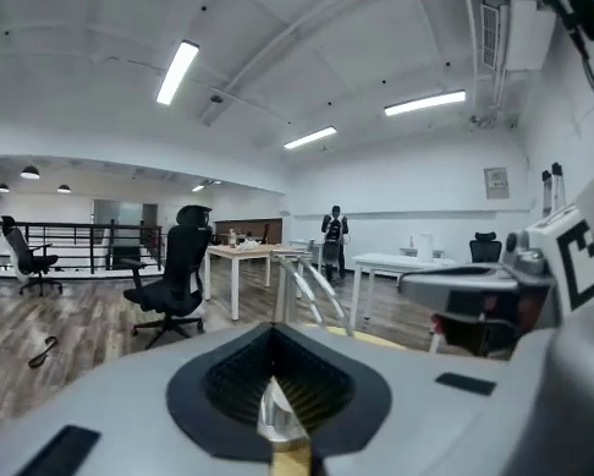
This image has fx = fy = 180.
Say whether the spot at (391, 181) sits closer to the lens than the spot at (368, 71) does.
(1) Yes (2) No
=> (2)
The spot at (273, 218) and the spot at (417, 153): which of them is farther from the lens?
(1) the spot at (273, 218) (2) the spot at (417, 153)
=> (1)
Looking at this photo, is the spot at (414, 122) farther from the camera than the spot at (155, 184)?
(1) No (2) Yes
=> (1)
i need the depth for the spot at (219, 296)
(1) 253 centimetres (2) 532 centimetres
=> (1)
How far are the spot at (273, 218) and the spot at (219, 296) from each other?
(1) 416 centimetres (2) 864 centimetres (3) 96 centimetres (4) 200 centimetres
=> (1)
